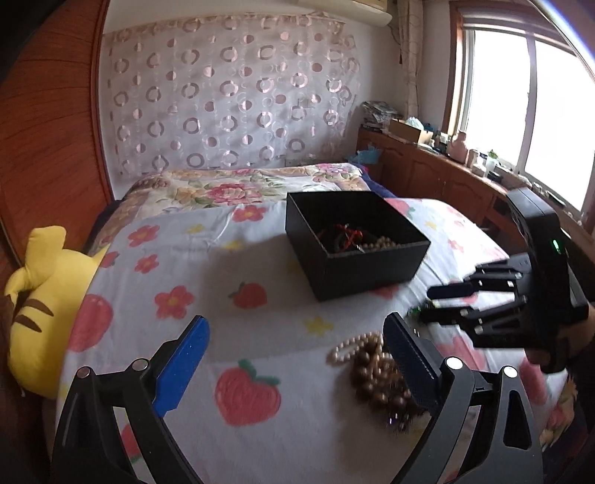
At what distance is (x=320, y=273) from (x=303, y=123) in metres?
2.032

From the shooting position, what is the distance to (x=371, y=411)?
0.437 feet

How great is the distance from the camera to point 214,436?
11.1 cm

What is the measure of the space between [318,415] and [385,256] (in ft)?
0.486

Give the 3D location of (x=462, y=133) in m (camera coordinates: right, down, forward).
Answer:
(1.206, -0.872, 1.170)

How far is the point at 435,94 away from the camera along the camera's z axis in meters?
1.404

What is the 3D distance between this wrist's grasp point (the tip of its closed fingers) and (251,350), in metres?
0.070

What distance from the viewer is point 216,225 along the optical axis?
1.019 ft

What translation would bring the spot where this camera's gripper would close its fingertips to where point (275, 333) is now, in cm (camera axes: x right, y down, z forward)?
(-1.9, 3.3, 5.6)

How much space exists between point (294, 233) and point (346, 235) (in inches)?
2.31

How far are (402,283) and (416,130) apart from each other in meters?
1.728

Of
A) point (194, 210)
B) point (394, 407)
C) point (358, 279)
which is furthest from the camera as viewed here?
point (194, 210)

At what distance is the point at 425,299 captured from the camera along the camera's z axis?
225 millimetres

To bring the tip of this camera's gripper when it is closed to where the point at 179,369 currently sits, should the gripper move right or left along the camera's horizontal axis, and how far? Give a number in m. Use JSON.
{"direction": "left", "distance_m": 0.046}

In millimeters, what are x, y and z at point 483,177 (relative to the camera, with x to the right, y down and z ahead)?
(1204, -493, 1056)

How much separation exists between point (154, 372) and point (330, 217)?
0.273 m

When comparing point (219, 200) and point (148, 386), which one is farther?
point (219, 200)

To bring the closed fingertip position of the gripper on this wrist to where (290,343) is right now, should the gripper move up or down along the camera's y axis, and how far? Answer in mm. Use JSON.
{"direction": "down", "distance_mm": 40}

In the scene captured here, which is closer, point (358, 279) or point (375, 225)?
point (358, 279)

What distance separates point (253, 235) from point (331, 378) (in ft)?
0.666

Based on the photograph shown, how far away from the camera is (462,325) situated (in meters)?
0.148

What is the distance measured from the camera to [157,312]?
188 mm

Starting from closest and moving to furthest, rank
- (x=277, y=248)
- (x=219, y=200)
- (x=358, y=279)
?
1. (x=358, y=279)
2. (x=277, y=248)
3. (x=219, y=200)

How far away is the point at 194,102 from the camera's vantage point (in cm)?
144.4

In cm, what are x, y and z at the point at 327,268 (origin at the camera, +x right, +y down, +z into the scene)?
(2.5, 1.3, 18.9)

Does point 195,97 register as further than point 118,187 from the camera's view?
No

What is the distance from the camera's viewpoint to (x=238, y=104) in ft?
5.205
